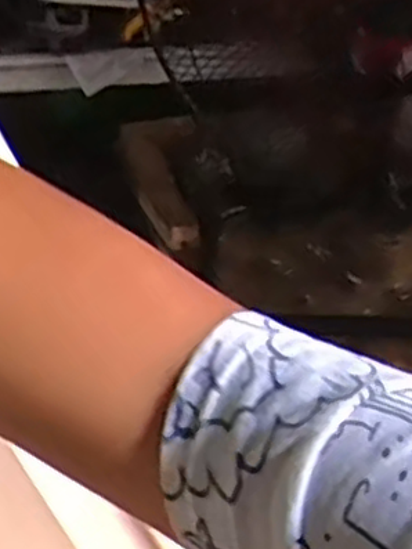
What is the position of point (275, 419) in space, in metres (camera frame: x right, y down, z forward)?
(0.021, 0.043, 0.245)

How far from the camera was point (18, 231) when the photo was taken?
271 millimetres

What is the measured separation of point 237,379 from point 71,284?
60mm

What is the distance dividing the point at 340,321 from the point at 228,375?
675 millimetres

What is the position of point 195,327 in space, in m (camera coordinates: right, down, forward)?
(-0.003, 0.017, 0.272)

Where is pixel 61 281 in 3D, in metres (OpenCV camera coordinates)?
(-0.045, 0.003, 0.270)

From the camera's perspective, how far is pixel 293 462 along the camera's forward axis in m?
0.234

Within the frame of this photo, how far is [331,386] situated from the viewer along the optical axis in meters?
0.247

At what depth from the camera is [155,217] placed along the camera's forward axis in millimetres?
1100

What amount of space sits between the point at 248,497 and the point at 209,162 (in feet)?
3.034

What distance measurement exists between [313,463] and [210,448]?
0.035 meters

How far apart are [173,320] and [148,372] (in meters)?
0.019

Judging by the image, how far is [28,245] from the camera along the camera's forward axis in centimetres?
27.1

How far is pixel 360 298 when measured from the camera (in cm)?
96.8

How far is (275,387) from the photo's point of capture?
25.3 cm

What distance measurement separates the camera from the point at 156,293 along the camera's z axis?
10.81 inches

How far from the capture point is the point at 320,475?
9.03 inches

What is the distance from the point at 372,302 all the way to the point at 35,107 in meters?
0.620
